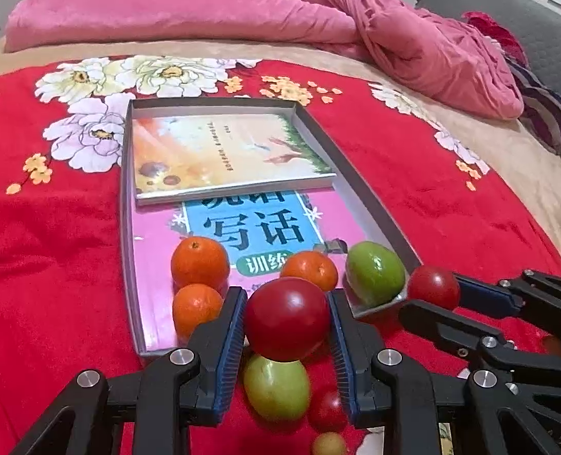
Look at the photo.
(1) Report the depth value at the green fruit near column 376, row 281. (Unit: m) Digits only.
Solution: 0.219
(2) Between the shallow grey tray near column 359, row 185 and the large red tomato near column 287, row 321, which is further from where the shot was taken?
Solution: shallow grey tray
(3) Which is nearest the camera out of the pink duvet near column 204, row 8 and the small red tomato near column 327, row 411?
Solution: small red tomato
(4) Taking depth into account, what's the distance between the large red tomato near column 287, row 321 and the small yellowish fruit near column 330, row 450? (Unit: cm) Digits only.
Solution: 12.3
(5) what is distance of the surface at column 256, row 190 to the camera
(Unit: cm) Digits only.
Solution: 29.9
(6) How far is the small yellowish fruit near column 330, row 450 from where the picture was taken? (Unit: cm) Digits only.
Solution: 15.7
